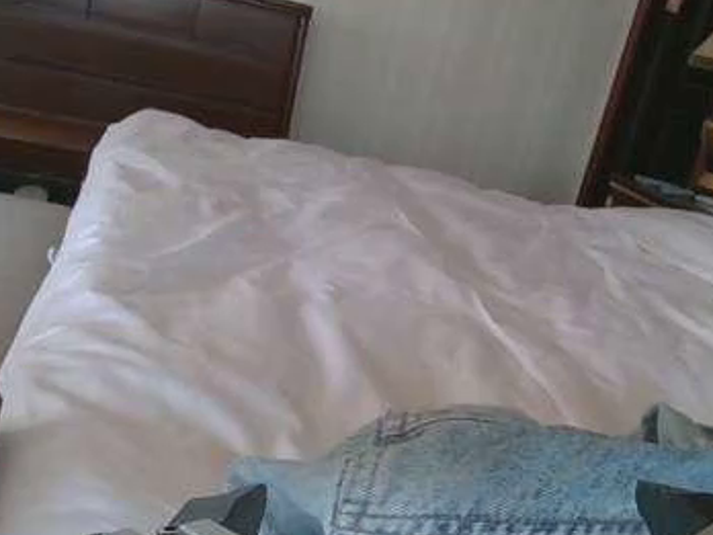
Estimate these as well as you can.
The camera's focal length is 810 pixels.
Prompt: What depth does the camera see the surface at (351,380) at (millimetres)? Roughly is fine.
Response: 686 millimeters

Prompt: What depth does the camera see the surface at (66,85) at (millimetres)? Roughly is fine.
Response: 2983 millimeters

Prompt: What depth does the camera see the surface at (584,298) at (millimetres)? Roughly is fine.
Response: 1095 millimeters

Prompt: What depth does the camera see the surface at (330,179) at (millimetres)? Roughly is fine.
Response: 1430 millimeters

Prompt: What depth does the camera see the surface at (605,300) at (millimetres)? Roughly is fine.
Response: 1115 millimeters

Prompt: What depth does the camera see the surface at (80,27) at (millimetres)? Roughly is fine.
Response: 2935 millimeters

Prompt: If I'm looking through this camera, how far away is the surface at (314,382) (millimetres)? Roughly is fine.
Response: 670 millimeters

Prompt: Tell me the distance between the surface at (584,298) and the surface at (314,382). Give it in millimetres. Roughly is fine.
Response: 552 millimeters

